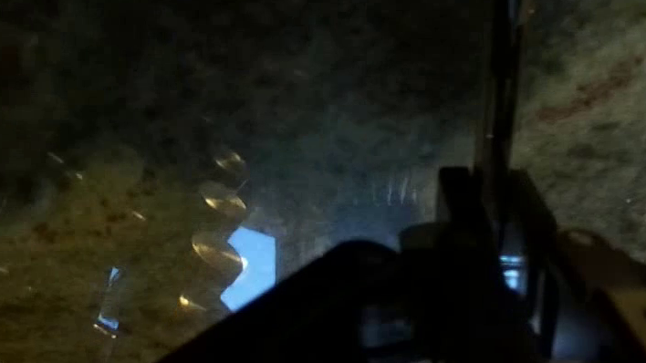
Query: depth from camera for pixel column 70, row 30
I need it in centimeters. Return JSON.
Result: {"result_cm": 18.5}
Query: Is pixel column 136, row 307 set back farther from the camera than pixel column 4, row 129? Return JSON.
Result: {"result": true}
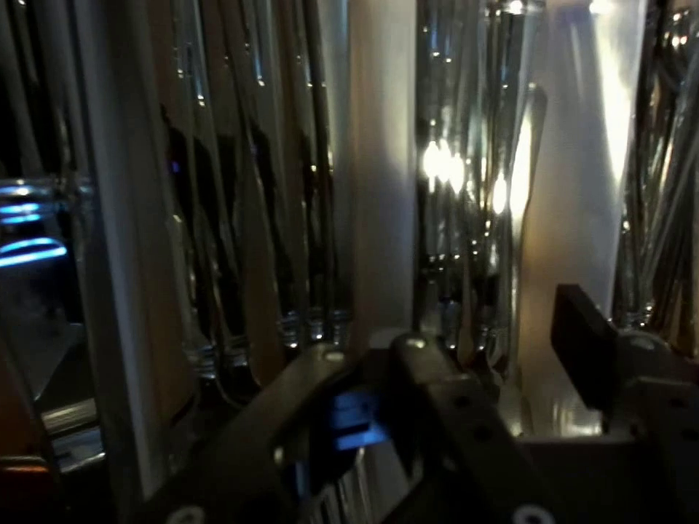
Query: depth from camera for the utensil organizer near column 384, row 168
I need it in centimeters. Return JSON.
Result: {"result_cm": 16.0}
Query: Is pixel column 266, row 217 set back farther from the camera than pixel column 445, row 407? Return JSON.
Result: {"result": true}
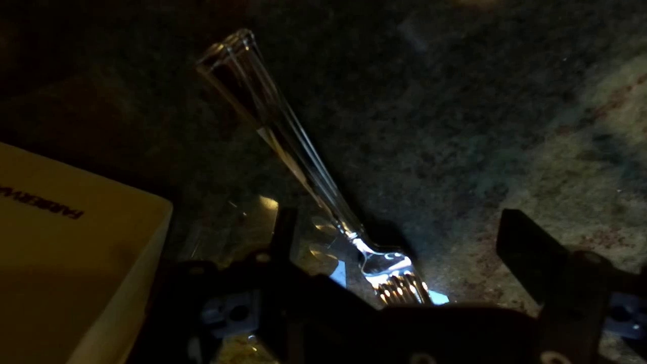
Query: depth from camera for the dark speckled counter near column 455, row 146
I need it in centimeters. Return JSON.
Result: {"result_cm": 18.4}
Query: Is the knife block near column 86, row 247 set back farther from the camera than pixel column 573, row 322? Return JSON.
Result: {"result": true}
